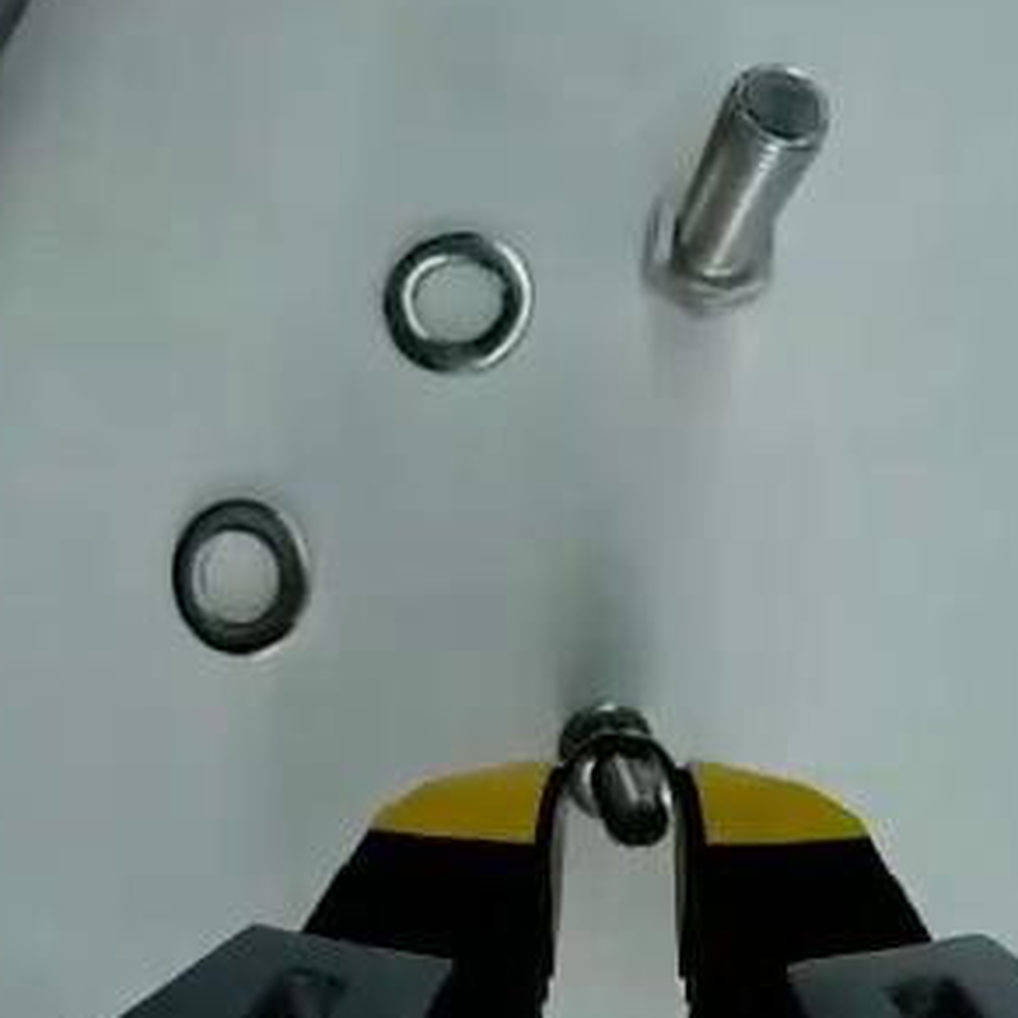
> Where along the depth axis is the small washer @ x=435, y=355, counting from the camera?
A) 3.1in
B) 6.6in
B
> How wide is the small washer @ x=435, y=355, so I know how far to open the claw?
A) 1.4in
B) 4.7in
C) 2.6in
A
